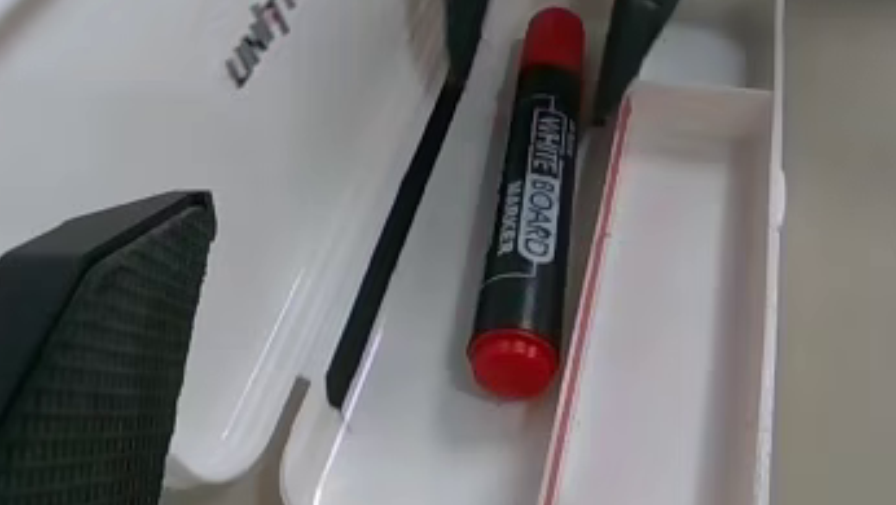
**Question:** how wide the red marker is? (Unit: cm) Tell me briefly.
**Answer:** A grasp on the red marker requires a jaw opening of about 1.7 centimeters.

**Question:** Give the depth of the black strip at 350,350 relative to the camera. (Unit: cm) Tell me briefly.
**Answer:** The depth of the black strip at 350,350 is 22.2 centimeters.

